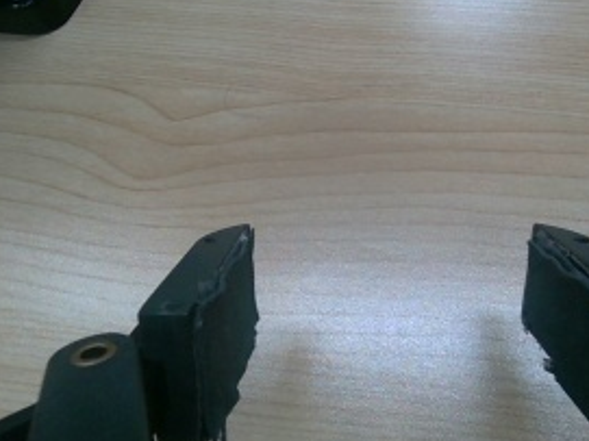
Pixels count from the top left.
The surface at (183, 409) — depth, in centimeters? Around 7.2cm
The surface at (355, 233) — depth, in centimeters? Around 14.1cm
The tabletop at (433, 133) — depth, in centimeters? Around 15.2cm
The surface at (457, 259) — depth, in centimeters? Around 13.1cm
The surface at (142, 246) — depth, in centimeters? Around 15.1cm
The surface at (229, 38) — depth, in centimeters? Around 18.8cm
